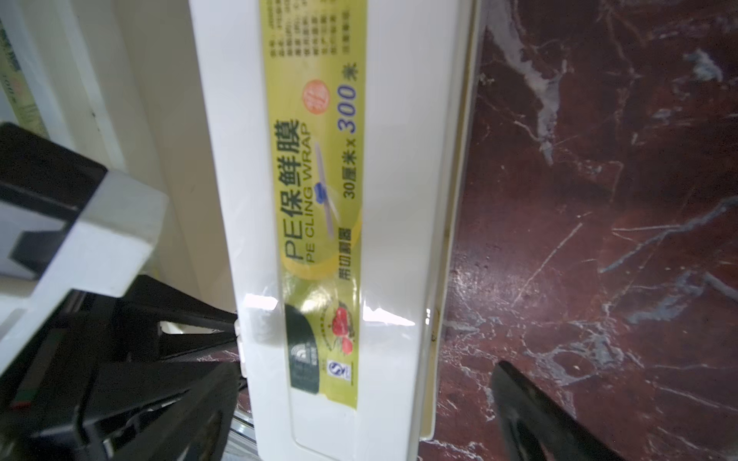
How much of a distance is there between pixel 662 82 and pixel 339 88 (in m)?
0.145

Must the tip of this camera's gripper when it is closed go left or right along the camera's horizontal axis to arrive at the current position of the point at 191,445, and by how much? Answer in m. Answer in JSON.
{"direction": "left", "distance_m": 0.051}

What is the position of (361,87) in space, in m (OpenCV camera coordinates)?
(0.000, -0.034, 0.069)

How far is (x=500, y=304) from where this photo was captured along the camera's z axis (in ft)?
0.557

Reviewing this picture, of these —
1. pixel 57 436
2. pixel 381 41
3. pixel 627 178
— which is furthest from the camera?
pixel 627 178

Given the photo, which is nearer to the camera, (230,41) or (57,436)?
(230,41)

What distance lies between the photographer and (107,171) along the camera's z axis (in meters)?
0.088

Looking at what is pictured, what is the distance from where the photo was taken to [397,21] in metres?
0.062

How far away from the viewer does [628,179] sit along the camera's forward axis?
0.126 meters

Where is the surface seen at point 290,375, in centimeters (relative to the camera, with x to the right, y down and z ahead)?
(-3.1, 5.8, 10.9)

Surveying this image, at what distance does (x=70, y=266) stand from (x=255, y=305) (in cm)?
5.5

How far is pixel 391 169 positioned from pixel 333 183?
0.018m

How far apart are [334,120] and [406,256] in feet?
0.140

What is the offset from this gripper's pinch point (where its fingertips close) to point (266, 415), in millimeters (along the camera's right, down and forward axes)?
(-45, 32, 25)

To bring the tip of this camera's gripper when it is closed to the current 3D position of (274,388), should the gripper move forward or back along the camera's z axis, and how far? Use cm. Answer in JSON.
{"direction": "forward", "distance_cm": 1.9}

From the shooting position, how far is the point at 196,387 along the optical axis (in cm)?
7.9

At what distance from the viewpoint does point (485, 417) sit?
0.201 metres

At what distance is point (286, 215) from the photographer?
8.6cm

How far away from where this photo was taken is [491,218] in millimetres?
156

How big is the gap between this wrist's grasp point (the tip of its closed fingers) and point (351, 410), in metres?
0.024

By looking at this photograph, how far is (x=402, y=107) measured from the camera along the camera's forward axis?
0.222 feet

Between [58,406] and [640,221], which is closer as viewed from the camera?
[58,406]

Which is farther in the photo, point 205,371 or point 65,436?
point 205,371

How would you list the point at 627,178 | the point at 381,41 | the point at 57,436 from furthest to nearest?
the point at 627,178
the point at 57,436
the point at 381,41

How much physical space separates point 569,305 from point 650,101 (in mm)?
103

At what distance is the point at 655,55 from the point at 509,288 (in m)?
0.122

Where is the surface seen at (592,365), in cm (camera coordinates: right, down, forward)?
(14.2, 8.0, 15.9)
